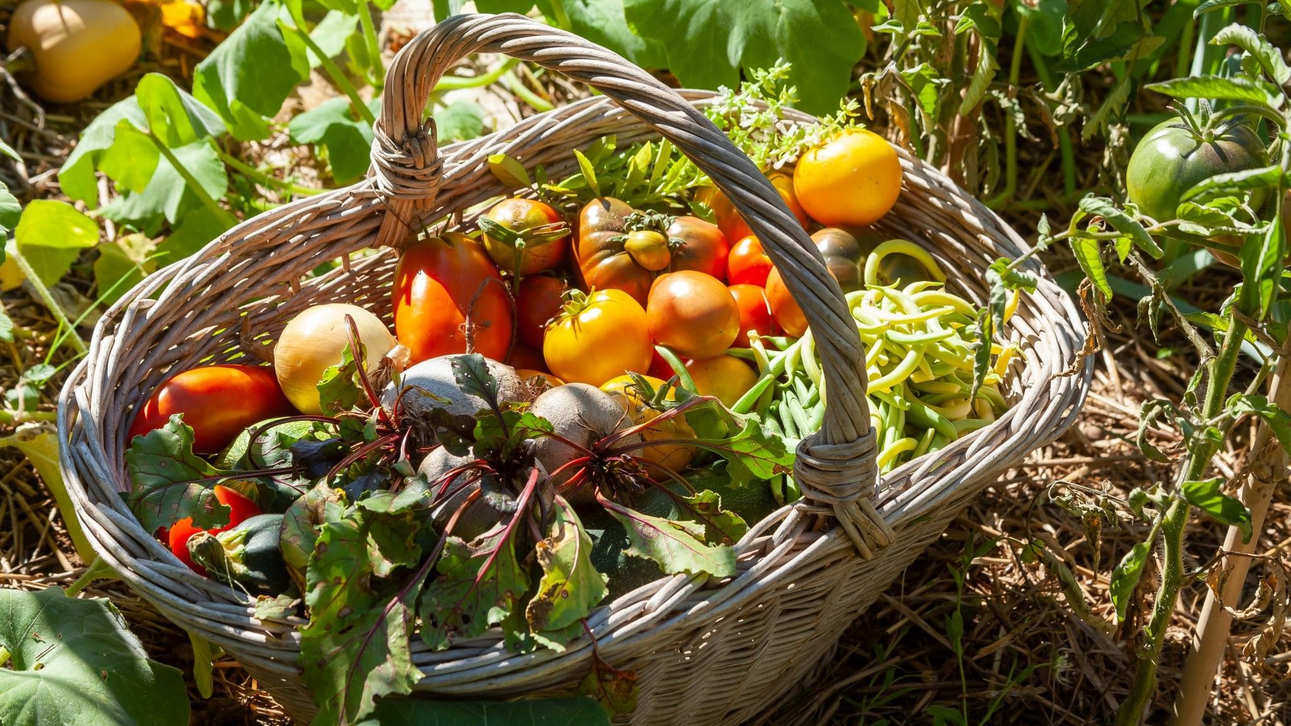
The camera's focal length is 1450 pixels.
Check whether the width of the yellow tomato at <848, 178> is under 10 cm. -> yep
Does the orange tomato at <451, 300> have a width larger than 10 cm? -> nope
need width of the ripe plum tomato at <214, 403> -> 4.5 cm
